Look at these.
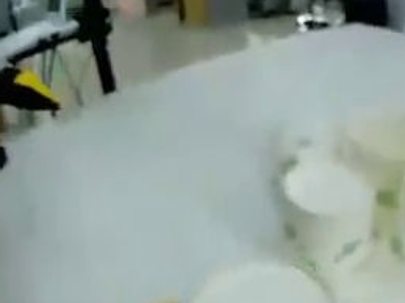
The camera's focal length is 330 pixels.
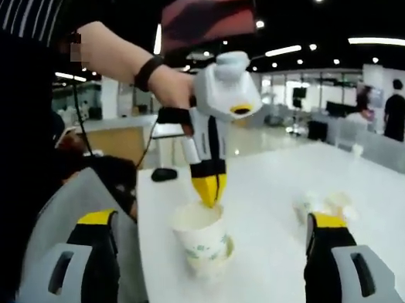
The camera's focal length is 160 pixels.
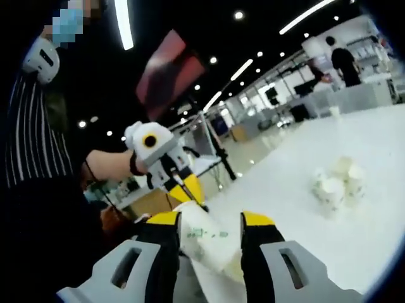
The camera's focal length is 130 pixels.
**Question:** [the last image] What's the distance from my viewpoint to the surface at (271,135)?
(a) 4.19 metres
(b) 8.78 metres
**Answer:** a

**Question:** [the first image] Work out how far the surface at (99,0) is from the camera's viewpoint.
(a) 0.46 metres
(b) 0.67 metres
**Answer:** b

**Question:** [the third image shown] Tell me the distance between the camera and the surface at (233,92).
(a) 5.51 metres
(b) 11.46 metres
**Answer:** a

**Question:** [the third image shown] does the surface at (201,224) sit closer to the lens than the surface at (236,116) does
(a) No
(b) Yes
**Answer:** b

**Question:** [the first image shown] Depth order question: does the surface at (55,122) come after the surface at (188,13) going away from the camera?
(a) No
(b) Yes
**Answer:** a

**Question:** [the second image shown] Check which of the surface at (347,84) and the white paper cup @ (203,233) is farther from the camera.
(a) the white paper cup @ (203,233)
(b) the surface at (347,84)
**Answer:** b

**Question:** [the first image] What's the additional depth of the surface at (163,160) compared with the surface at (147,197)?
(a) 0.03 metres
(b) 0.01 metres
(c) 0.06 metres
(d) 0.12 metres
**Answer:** c

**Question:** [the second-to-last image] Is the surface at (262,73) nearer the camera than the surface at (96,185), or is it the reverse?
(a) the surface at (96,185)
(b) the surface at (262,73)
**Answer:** a

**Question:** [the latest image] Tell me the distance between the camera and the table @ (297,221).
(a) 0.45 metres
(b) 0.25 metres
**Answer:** b

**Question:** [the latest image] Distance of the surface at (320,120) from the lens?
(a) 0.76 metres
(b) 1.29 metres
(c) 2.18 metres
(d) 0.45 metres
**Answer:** a

